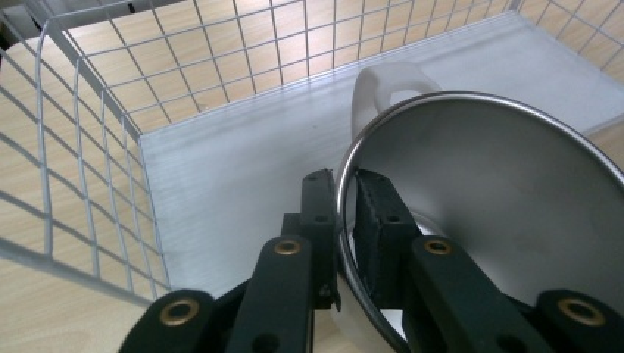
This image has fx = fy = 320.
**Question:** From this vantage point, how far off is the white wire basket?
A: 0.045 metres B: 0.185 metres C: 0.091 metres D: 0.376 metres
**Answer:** B: 0.185 metres

